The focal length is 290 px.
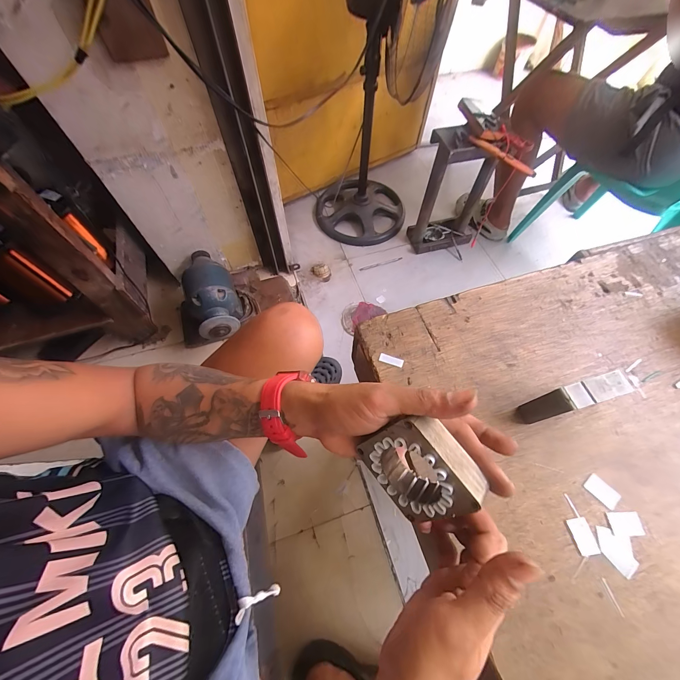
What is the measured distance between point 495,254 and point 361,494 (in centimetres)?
121.1

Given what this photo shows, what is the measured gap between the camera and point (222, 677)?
316 mm

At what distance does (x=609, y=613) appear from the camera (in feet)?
0.87

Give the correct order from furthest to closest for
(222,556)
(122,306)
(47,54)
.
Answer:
(122,306) > (47,54) > (222,556)

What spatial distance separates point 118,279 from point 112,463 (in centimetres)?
55.7

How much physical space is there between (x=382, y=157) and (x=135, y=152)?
1.27 metres

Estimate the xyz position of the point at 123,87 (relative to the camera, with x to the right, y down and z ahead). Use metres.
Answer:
(-0.437, -0.510, 0.596)

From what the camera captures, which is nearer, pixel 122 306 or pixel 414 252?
pixel 122 306

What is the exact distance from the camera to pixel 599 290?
1.403ft

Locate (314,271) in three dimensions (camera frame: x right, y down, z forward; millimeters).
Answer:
(-111, -296, 1276)

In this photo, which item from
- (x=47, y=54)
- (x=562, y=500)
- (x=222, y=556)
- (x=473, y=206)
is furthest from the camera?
(x=473, y=206)

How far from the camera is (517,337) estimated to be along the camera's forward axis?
0.39 metres

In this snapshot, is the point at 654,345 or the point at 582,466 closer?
the point at 582,466

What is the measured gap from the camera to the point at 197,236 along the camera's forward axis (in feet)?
2.97

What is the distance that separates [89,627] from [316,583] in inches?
21.59

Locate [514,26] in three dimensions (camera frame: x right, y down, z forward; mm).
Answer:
(649, -1170, 1098)

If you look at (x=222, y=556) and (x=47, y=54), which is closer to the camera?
(x=222, y=556)

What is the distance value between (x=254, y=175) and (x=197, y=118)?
16.9cm

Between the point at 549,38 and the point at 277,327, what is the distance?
2596 millimetres

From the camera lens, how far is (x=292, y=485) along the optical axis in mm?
752

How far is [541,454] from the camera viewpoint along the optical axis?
1.071 ft

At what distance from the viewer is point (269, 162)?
0.77 meters

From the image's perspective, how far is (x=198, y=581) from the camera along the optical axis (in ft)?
1.07
